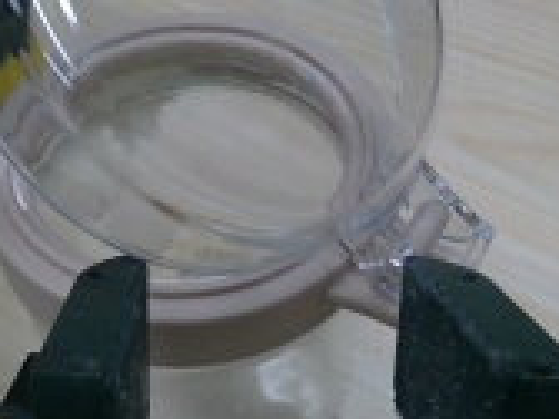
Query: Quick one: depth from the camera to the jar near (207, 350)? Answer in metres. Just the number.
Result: 0.119
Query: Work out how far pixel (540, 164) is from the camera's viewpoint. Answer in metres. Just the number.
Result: 0.267
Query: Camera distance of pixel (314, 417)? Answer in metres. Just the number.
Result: 0.201
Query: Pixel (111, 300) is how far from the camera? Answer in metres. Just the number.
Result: 0.086
